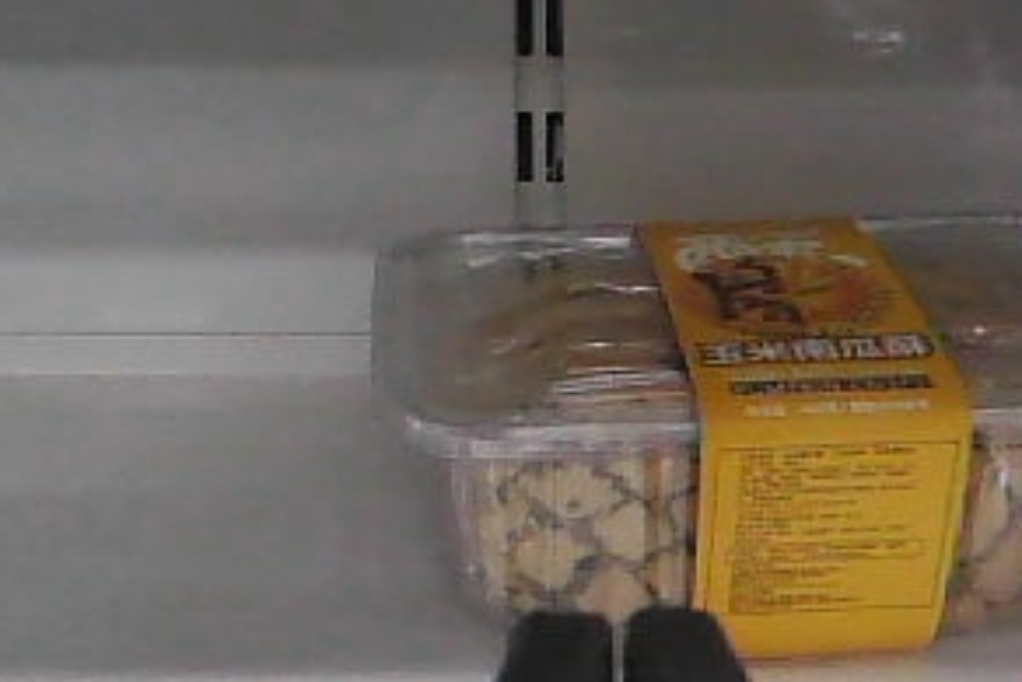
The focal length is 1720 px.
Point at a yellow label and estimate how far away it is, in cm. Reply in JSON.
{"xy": [838, 410], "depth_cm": 45.4}
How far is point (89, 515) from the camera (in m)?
0.581
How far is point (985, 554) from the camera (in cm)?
48.5
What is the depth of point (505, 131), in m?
0.645
